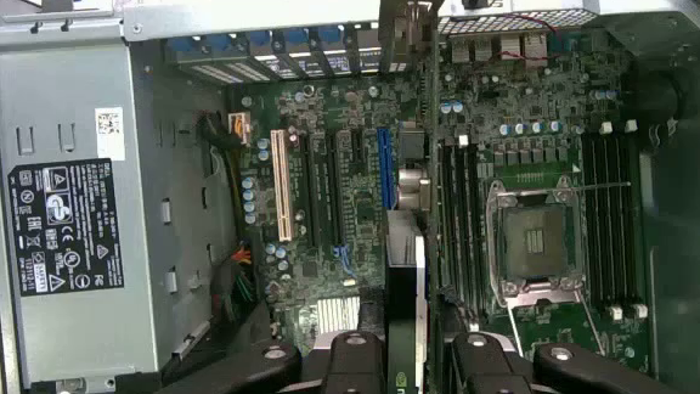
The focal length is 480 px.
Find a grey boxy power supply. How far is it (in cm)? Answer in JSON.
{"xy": [82, 223], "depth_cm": 23.2}
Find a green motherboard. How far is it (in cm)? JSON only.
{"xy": [350, 210], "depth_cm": 38.2}
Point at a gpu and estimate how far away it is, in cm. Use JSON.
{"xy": [418, 281], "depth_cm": 13.1}
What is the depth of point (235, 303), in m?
0.343
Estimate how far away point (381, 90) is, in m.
0.380
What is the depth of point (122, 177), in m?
0.232
